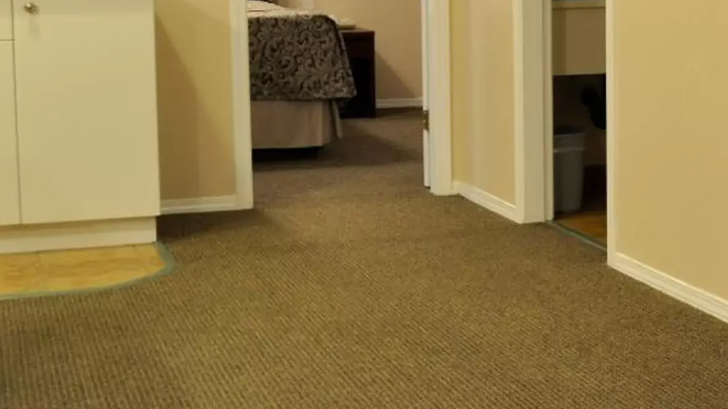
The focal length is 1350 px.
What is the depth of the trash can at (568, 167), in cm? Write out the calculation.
Edges: (568, 131), (568, 214)
Actual size ~ 31.3 cm
Size in pixels = 214 - 131 = 83 px
Distance = focal length * actual size / size in pixels = 1350 * 31.3 / 83 = 509.1 cm
